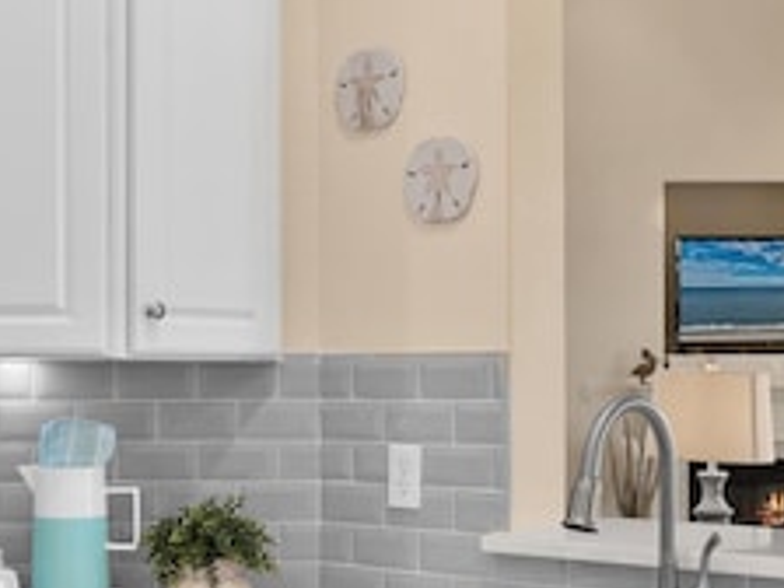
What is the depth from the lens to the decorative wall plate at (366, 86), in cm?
286.1
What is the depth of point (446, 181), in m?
2.77
